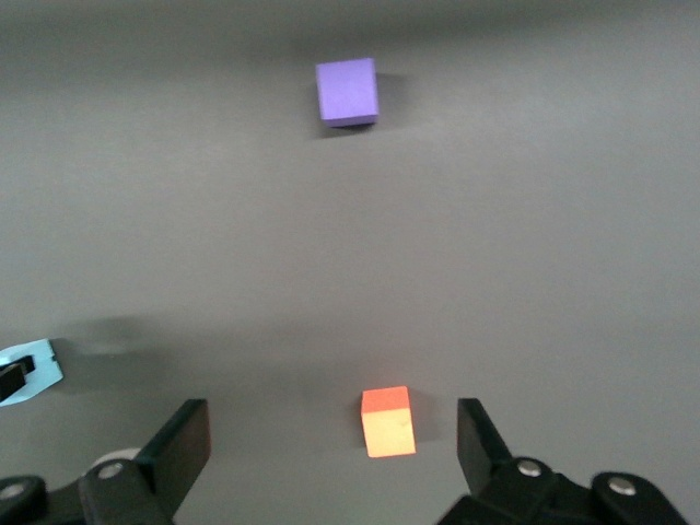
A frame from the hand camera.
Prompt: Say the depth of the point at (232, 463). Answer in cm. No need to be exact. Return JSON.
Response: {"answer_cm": 62}

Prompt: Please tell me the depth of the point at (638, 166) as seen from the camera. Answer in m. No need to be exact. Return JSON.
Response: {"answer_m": 0.51}

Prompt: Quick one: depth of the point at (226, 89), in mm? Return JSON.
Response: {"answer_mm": 526}

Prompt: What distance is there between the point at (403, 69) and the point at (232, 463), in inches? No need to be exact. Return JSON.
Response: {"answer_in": 23}

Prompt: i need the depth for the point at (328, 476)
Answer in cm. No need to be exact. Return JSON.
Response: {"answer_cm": 61}

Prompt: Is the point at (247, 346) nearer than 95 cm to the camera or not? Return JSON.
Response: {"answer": true}

